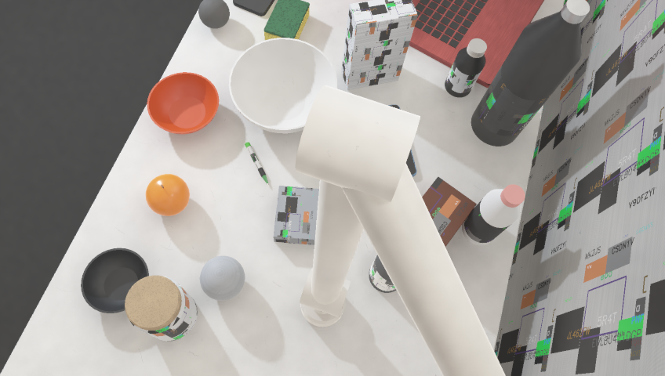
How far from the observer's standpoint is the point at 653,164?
633 mm

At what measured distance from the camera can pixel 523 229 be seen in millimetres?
1047

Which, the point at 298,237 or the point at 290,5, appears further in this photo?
the point at 290,5

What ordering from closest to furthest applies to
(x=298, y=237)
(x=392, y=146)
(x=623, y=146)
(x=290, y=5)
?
(x=392, y=146)
(x=623, y=146)
(x=298, y=237)
(x=290, y=5)

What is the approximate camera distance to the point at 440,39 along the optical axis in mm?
1010

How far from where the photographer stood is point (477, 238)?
0.847 meters

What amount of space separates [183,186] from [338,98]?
23.42 inches

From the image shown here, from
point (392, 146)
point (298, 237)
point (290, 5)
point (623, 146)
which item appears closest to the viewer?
point (392, 146)

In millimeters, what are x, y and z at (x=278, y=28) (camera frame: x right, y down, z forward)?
(-98, -293, 972)

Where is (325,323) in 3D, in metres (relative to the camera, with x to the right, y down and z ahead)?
(-0.010, 0.201, 0.782)

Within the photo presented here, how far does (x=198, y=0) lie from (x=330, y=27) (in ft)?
3.555

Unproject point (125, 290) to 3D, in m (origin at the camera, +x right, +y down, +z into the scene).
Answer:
(-0.317, 0.156, 0.810)

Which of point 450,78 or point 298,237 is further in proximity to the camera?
point 450,78

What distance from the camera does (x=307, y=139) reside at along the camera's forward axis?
0.919ft

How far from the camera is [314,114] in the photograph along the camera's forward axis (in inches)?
11.00

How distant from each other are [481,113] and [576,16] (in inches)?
10.09

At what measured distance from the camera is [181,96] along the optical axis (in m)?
0.941

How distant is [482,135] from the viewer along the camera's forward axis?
933 mm

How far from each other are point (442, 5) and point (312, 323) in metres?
0.662

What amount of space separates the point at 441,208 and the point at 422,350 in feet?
0.716

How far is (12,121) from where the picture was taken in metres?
1.697

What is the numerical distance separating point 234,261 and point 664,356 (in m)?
0.545
